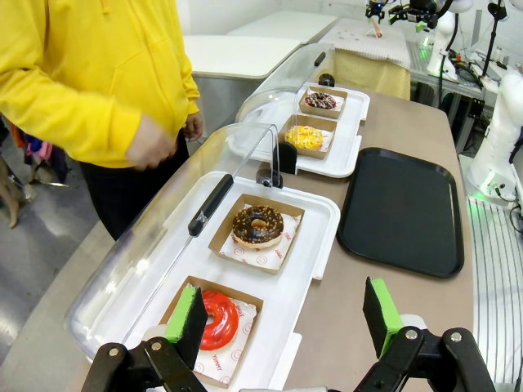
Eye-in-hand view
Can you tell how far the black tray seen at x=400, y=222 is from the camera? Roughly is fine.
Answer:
22 inches
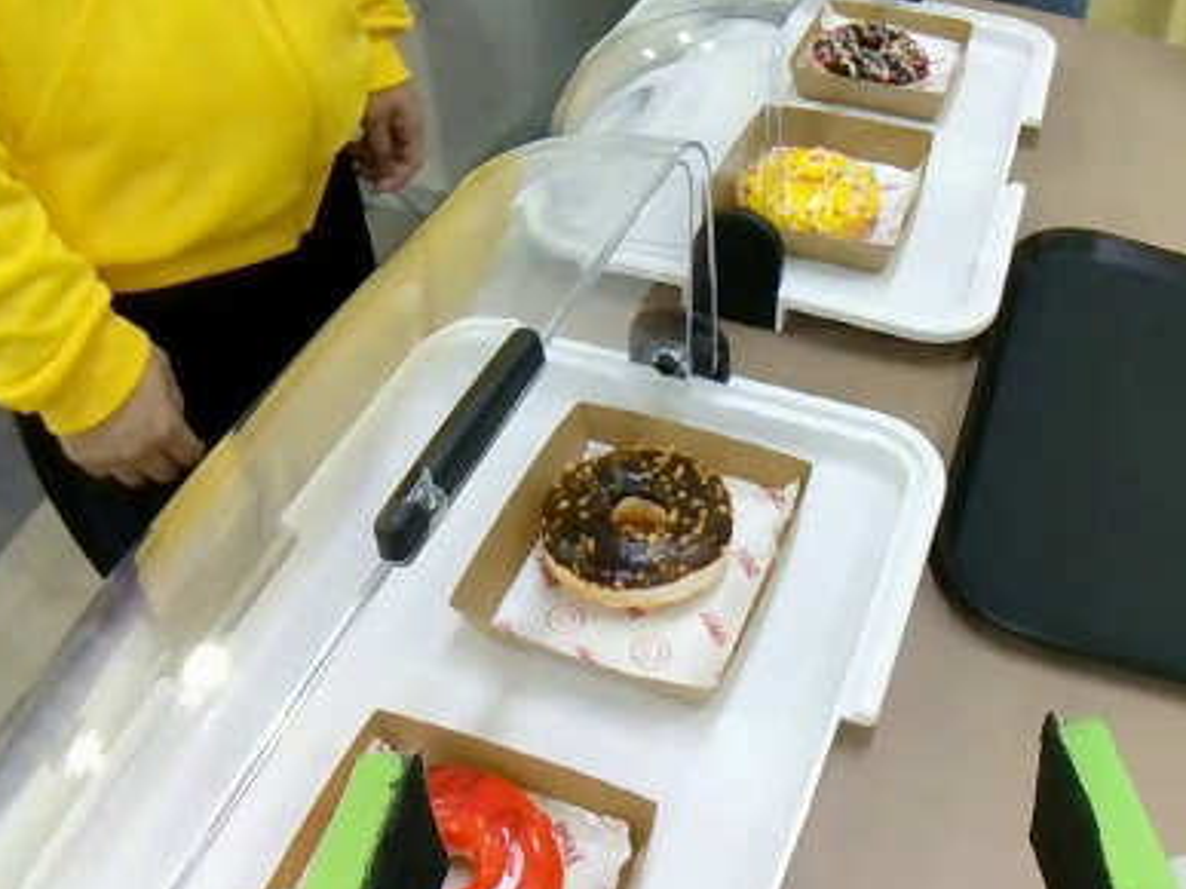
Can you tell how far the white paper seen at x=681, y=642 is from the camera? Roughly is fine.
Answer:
20 inches
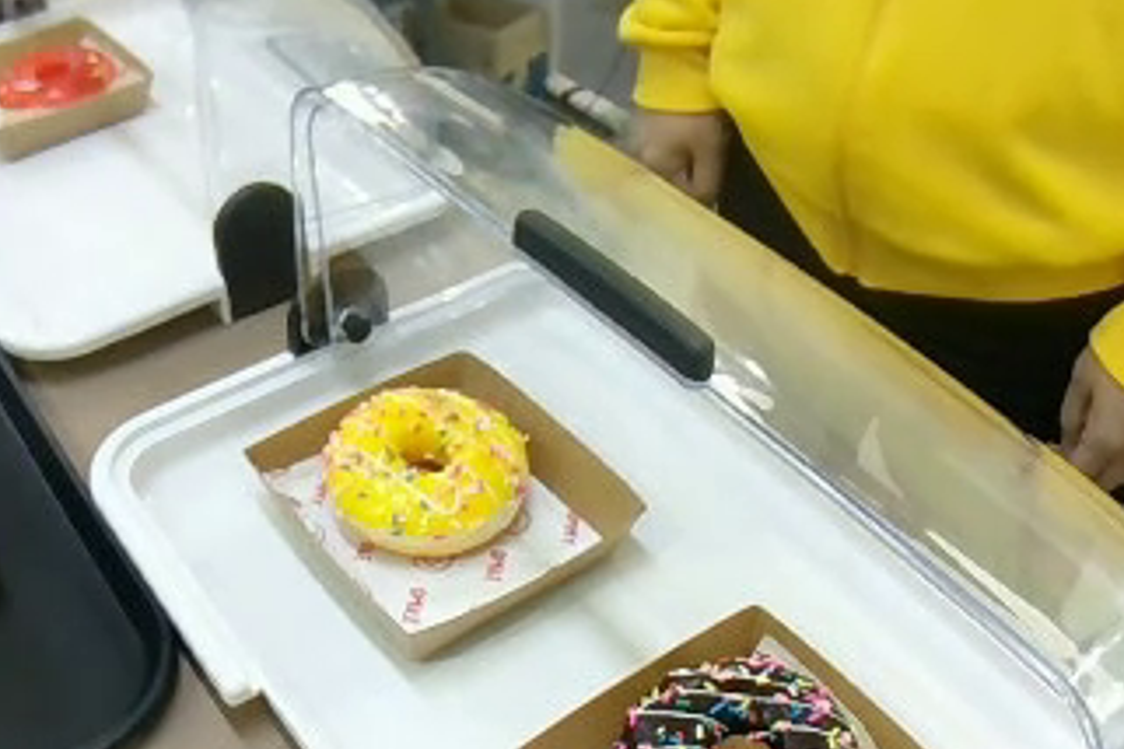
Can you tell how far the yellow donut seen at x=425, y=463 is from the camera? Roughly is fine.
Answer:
23 inches
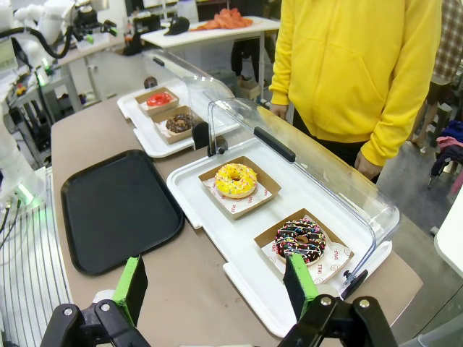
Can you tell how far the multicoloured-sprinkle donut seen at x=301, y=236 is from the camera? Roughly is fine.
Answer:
18 inches
